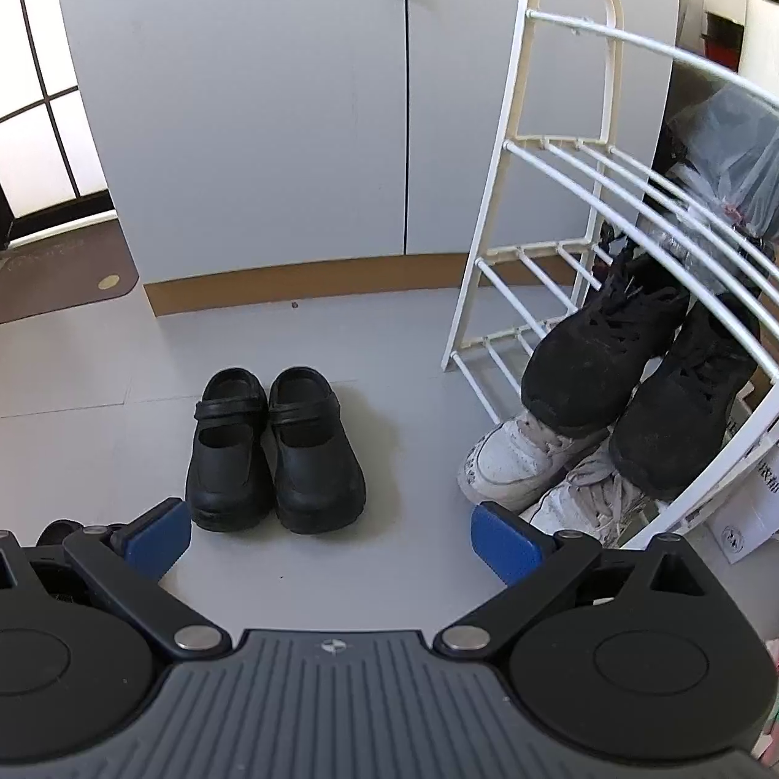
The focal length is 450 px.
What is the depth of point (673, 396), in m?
0.321
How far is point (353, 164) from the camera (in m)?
0.649
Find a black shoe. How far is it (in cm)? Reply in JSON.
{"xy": [321, 489], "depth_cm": 52.2}
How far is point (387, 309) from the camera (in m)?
0.836
